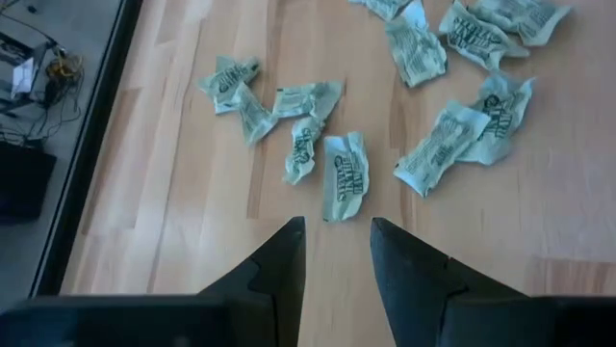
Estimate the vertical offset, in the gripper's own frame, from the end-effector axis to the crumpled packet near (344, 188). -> Down 2.1 centimetres
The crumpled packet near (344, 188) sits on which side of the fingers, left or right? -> Right
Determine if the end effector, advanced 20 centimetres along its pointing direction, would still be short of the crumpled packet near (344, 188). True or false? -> False
